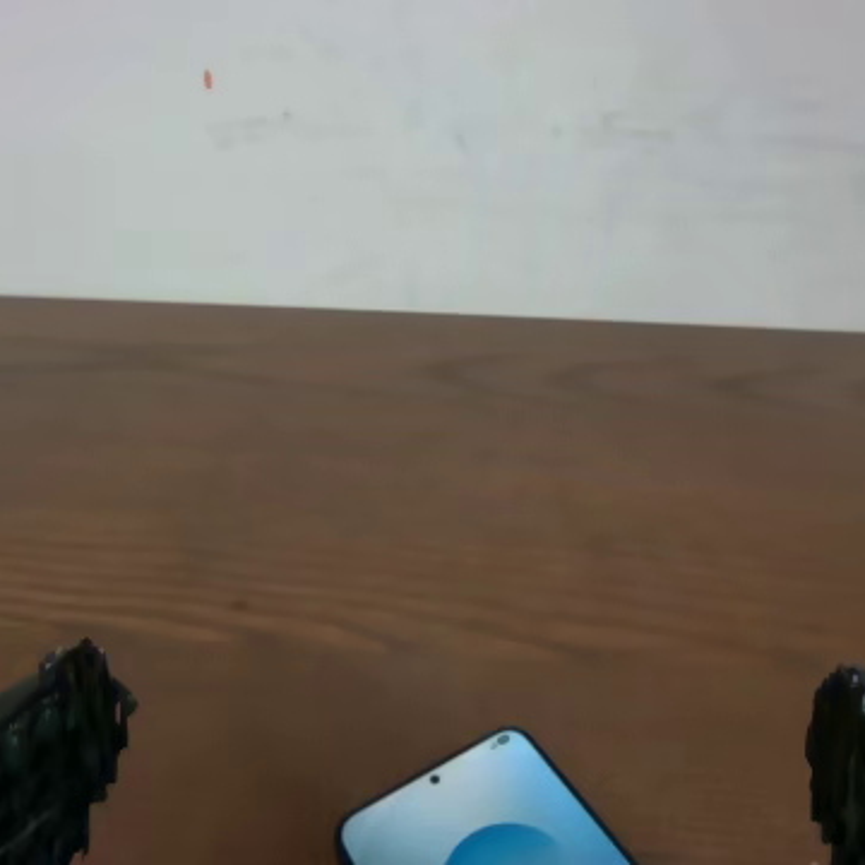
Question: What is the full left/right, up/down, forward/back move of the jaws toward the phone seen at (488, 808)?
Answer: 0.8 cm to the right, 14.8 cm down and 10.2 cm forward in the gripper frame.

